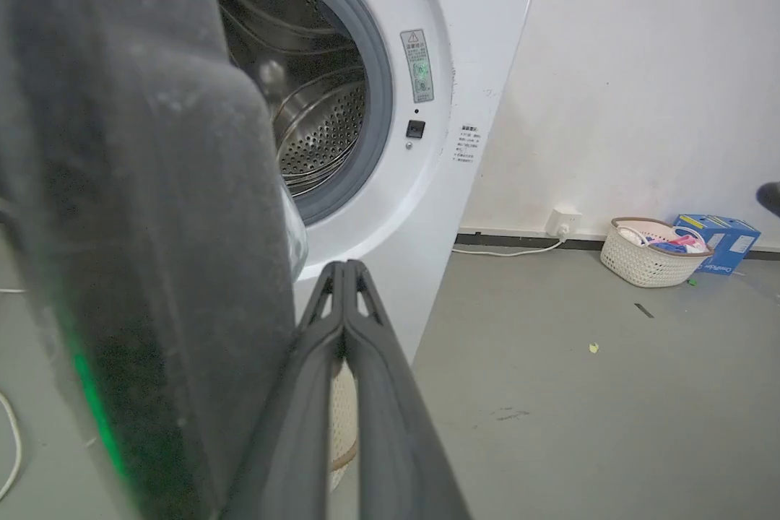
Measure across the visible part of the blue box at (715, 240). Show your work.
Real size ~ 21.7 cm
Edges: (712, 273), (718, 215)
Size in the image = sqrt((718 - 712)**2 + (273 - 215)**2) = 58 px
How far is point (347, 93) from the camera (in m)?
0.758
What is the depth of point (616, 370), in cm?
80.0
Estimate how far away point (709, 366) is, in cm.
84.5
